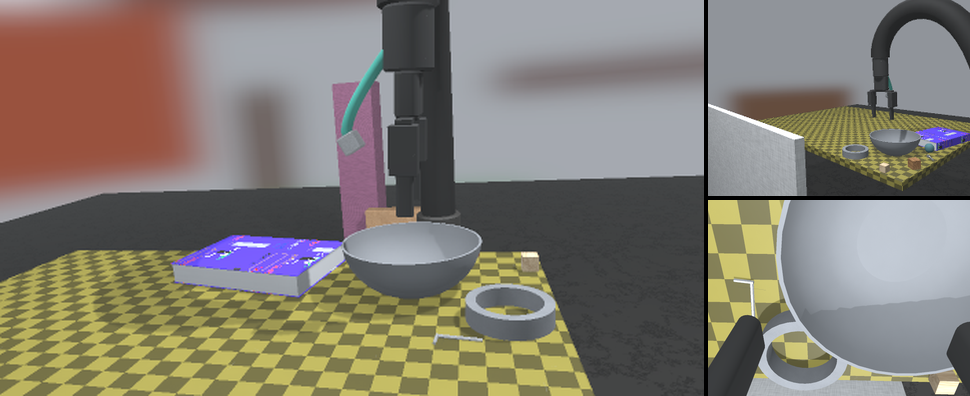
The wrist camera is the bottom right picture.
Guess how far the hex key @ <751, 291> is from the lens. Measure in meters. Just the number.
0.219
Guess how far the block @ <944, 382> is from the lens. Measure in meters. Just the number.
0.260
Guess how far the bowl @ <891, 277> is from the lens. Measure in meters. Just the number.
0.214
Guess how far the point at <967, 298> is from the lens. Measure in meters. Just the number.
0.202
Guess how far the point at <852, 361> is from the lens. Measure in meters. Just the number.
0.181
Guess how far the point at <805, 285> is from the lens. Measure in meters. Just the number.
0.174
